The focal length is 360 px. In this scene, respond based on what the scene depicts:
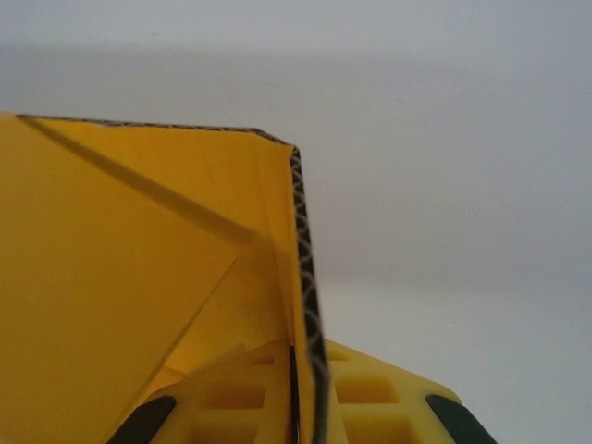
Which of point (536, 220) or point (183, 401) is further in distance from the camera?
point (536, 220)

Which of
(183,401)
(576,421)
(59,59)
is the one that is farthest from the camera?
(59,59)

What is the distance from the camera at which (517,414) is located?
17.7cm

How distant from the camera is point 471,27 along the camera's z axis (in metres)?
0.23

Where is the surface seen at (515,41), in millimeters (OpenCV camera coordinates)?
(136, -113, 223)

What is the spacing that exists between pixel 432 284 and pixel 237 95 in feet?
0.50

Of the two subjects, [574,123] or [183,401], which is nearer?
[183,401]

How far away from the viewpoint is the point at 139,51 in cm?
21.4

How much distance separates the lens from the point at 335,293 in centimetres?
18.8

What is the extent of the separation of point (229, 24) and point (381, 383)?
22.1cm

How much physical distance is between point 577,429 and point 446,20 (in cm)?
23.8

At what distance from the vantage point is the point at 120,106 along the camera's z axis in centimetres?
20.5

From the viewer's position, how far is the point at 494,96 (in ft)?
0.70

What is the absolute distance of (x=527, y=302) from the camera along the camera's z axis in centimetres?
18.9

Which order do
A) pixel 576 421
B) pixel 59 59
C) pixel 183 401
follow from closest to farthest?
pixel 183 401 < pixel 576 421 < pixel 59 59

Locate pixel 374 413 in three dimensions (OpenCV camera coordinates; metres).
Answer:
(0.013, 0.032, 0.060)

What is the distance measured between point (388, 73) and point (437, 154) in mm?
57

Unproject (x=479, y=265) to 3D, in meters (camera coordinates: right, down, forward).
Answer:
(0.098, 0.023, 0.193)

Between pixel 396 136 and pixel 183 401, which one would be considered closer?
pixel 183 401

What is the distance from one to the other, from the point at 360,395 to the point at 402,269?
0.419 feet

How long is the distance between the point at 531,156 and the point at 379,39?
4.48 inches

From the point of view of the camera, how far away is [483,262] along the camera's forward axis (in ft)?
0.63

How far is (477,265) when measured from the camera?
19.3cm
